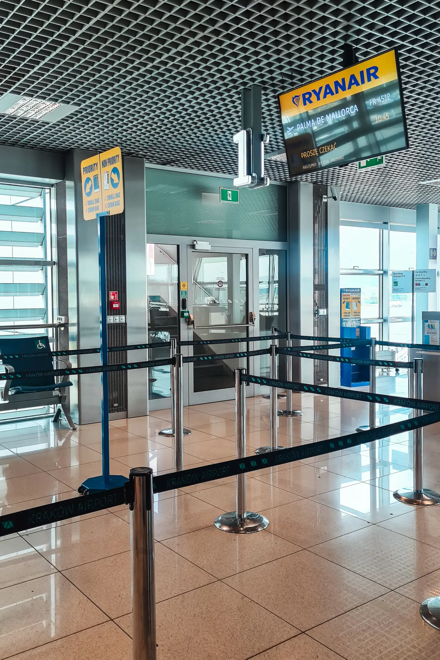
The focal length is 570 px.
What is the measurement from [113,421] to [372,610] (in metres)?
4.53

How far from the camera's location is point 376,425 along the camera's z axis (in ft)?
19.3

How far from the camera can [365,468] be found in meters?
4.56

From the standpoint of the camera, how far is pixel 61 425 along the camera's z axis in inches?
253

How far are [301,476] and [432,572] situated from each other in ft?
5.29

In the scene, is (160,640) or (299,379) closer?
(160,640)

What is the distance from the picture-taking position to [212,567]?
2939mm

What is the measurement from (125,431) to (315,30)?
4.18m

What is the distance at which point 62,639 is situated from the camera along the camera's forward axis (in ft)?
7.66

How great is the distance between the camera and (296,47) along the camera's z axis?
3.85 metres

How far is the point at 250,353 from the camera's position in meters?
5.33

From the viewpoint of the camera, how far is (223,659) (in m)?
2.20

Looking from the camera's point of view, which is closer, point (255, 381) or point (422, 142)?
point (255, 381)

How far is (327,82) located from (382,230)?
7.44m

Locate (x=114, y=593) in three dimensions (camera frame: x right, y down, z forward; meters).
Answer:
(-0.50, 1.26, 2.69)

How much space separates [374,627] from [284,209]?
7037 millimetres

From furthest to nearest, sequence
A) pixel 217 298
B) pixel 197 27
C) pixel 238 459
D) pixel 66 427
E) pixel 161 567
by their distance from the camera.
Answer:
pixel 217 298
pixel 66 427
pixel 197 27
pixel 161 567
pixel 238 459

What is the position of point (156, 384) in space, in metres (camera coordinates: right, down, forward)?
(-0.82, 0.70, 7.25)

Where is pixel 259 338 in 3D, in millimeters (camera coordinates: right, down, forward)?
(470, 95, 6688)

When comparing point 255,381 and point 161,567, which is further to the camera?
point 255,381

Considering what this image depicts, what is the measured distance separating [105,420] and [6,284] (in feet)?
10.3

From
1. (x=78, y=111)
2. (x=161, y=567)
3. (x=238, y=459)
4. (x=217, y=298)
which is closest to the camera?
(x=238, y=459)

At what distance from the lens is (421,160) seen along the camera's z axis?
7324mm
